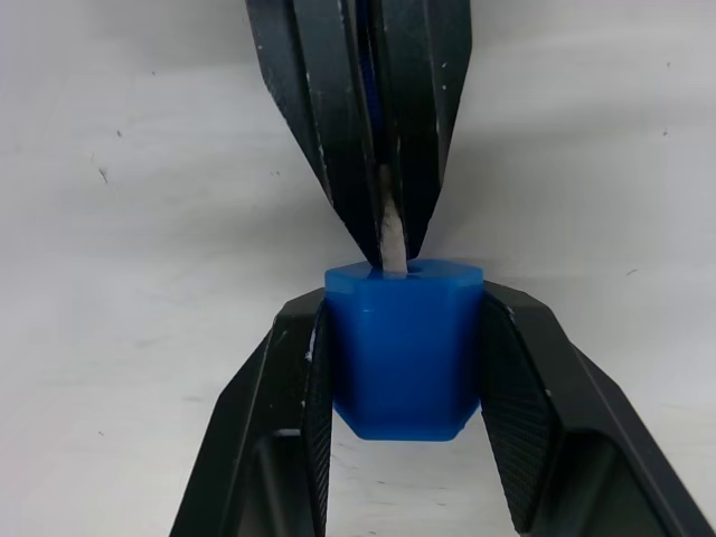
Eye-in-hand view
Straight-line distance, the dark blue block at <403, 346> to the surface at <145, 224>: 6.8 centimetres.
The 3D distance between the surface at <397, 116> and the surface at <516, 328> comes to 3.8 centimetres.
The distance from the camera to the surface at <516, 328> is 7.0 centimetres.
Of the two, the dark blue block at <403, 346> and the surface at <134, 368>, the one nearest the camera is the dark blue block at <403, 346>.
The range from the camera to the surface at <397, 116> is 6.9 centimetres.
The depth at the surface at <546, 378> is 6.1 centimetres.
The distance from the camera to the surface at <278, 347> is 6.9 centimetres.
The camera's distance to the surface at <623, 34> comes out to 9.1 centimetres.
